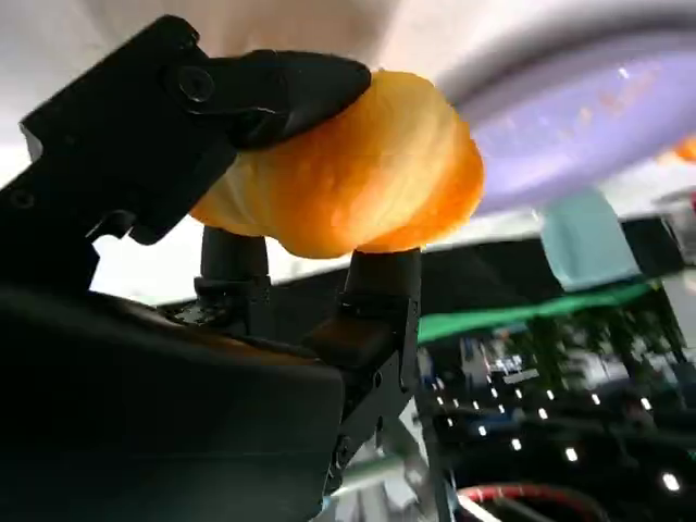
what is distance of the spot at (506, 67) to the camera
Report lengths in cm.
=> about 19.8 centimetres
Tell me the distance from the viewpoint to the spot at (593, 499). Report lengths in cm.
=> about 390.2 centimetres
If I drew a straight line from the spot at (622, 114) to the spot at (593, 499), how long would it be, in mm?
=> about 4775 millimetres
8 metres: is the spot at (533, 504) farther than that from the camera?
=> no
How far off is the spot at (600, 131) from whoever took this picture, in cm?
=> about 27.8 centimetres
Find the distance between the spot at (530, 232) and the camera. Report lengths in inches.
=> about 24.5 inches
